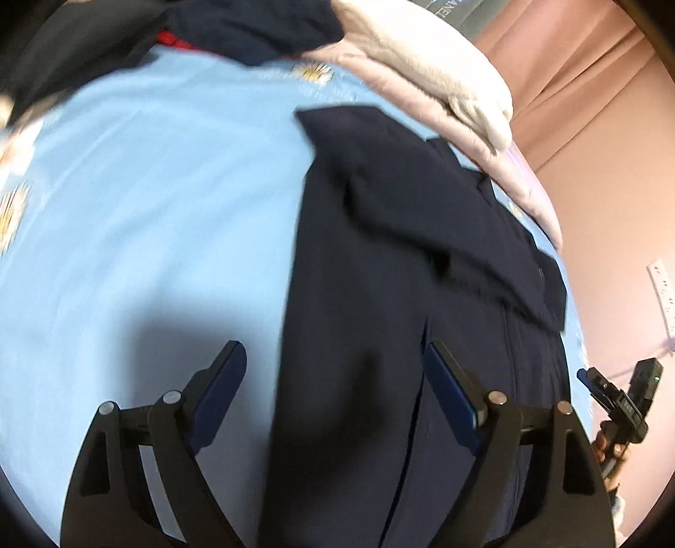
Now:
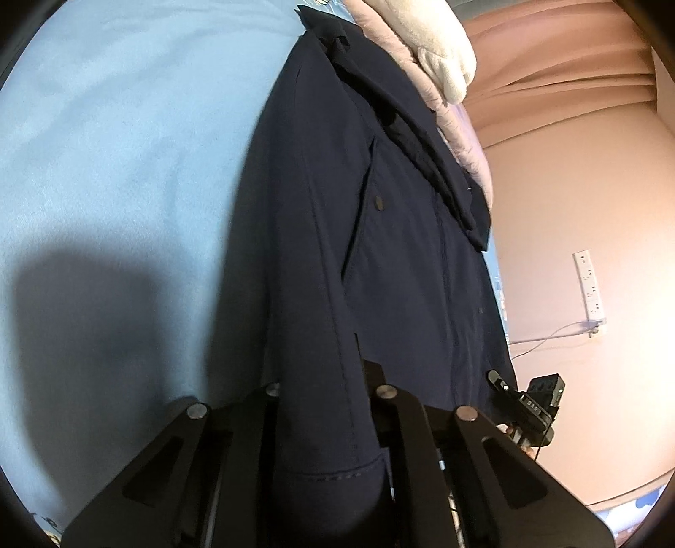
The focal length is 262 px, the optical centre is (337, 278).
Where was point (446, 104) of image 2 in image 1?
[495, 153]
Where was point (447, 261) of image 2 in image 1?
[522, 386]
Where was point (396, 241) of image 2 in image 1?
hidden
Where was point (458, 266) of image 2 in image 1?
[535, 378]
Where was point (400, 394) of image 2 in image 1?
on the gripper
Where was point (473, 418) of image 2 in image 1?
on the gripper
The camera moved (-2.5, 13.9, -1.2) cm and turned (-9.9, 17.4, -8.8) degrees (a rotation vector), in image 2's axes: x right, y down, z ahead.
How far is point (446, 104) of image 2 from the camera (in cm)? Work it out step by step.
Same point in image 1: (495, 153)
Lens distortion: too large to triangulate
Estimated depth ≈ 57.2 cm
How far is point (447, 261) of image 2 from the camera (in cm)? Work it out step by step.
Same point in image 1: (522, 386)
Lens distortion: too large to triangulate
Estimated depth ≈ 33.7 cm
